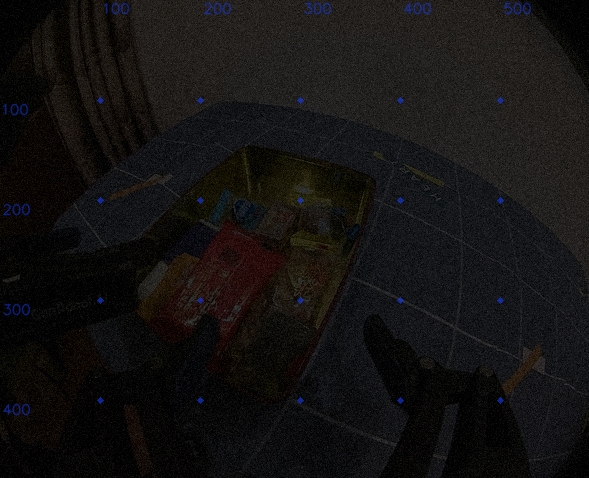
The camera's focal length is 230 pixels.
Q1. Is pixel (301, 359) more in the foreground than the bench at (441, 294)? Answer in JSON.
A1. {"answer": true}

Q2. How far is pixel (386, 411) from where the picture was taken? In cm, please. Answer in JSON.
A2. {"answer_cm": 13.9}

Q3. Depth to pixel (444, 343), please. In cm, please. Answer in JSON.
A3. {"answer_cm": 16.7}

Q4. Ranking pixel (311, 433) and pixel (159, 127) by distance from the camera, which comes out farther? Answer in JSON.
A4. {"answer": "pixel (159, 127)"}

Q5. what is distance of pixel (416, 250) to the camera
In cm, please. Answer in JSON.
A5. {"answer_cm": 23.2}

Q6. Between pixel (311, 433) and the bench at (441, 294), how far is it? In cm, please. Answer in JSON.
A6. {"answer_cm": 18.4}

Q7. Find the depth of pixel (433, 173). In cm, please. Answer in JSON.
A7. {"answer_cm": 32.9}

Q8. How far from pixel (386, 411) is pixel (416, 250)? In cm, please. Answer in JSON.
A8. {"answer_cm": 17.6}

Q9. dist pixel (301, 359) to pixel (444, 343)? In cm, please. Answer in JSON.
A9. {"answer_cm": 14.7}

